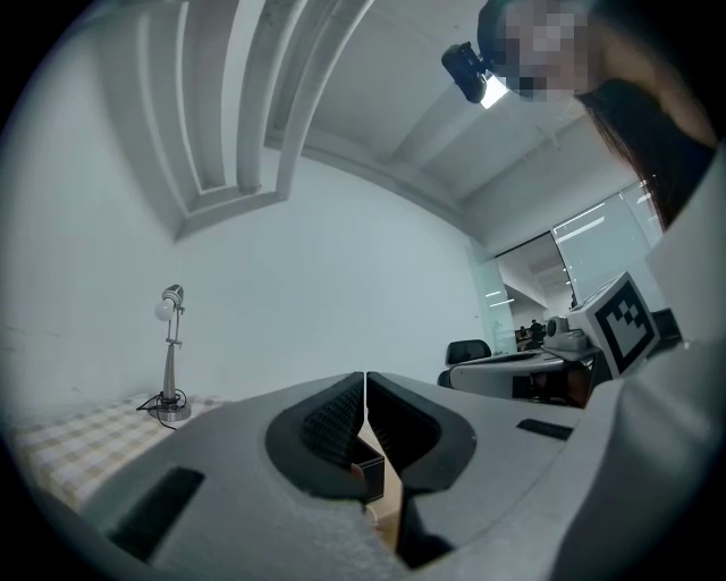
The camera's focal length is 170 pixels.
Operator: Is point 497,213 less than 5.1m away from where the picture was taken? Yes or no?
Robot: yes
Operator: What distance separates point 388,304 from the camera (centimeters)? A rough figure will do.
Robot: Close to 109cm.
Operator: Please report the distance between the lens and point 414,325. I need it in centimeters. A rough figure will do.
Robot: I'd estimate 114cm.
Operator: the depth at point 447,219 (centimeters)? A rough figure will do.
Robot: About 232cm from the camera.
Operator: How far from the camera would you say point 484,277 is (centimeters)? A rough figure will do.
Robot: About 196cm from the camera.
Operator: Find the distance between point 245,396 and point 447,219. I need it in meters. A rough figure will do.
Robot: Close to 2.91m.
